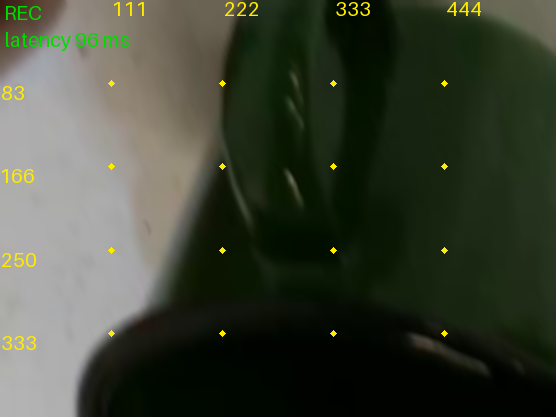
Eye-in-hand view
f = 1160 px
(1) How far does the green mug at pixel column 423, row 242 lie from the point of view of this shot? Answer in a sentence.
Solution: The camera is separated from the green mug at pixel column 423, row 242 by 14.7 cm.
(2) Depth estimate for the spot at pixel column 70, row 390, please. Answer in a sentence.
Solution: In camera coordinates, the spot at pixel column 70, row 390 has a depth of 30.5 cm.
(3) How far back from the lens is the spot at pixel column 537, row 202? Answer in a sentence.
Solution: By my estimate, the spot at pixel column 537, row 202 is 16.2 cm from the camera.
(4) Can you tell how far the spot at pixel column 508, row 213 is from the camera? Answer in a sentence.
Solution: By my estimate, the spot at pixel column 508, row 213 is 15.7 cm from the camera.
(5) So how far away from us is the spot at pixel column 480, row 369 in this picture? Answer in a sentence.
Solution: From where the picture was taken, the spot at pixel column 480, row 369 is about 13.7 cm away.
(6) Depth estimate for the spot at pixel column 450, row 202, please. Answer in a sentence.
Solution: The distance from the camera to the spot at pixel column 450, row 202 is 15.4 cm.
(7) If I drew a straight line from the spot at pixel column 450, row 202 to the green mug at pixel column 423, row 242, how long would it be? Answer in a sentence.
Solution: As the crow flies, the spot at pixel column 450, row 202 to the green mug at pixel column 423, row 242 is 1.0 cm.
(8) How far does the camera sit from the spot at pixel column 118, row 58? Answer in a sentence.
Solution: The camera is separated from the spot at pixel column 118, row 58 by 26.0 cm.
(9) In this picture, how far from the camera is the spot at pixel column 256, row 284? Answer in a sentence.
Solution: In this image, the depth of the spot at pixel column 256, row 284 is roughly 14.2 cm.
